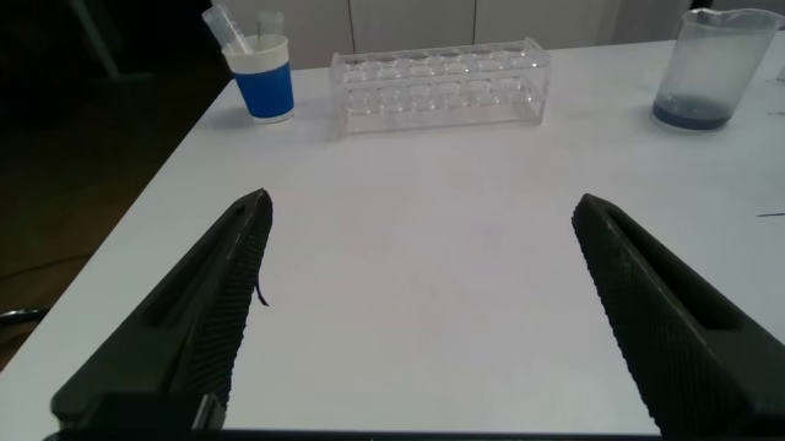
[request] Grasp planning: width of the cup at (260, 67)? Use a full sentence.
[reply] A grasp on the cup at (260, 67) requires a jaw opening of about 6.6 cm.
[request] how long is the thing, the cup at (260, 67)
Tell me briefly.
[reply] The estimated length of the cup at (260, 67) is 10.9 cm.
[request] How far back from the lens is the cup at (260, 67)? Use a full sentence.
[reply] From the look of it, the cup at (260, 67) is 45.9 cm from the camera.
